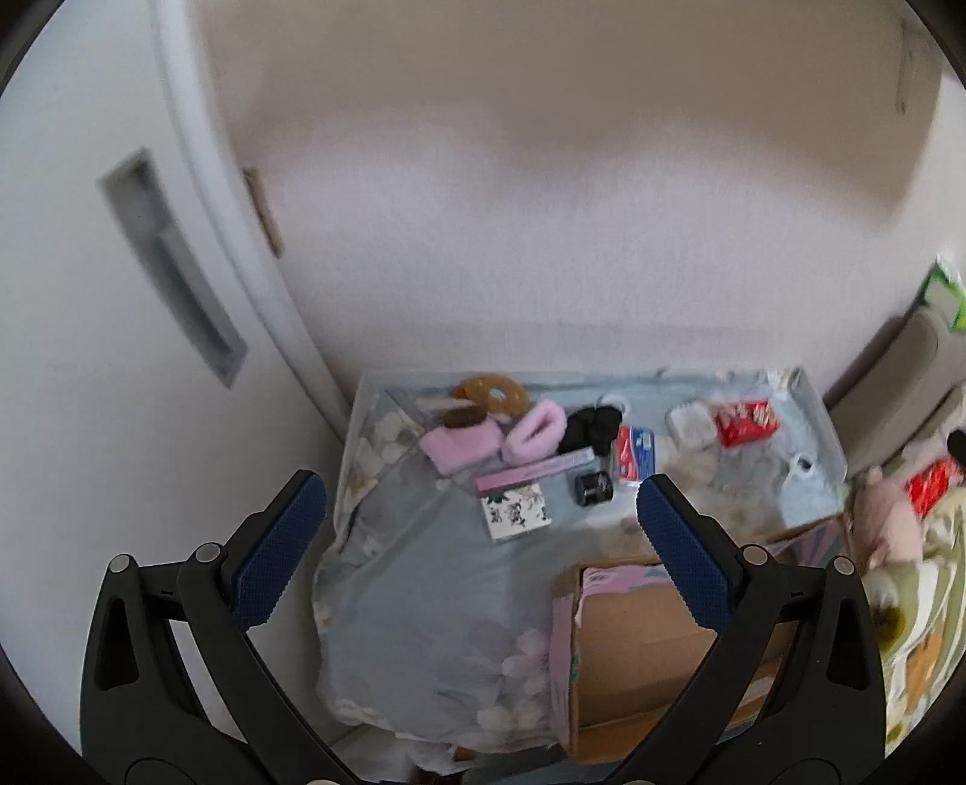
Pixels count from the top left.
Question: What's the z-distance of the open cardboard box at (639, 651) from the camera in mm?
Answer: approx. 270 millimetres

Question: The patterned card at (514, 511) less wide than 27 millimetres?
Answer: no

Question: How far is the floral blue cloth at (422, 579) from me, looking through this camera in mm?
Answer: approx. 335 millimetres

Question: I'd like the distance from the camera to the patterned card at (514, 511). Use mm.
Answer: approx. 371 millimetres

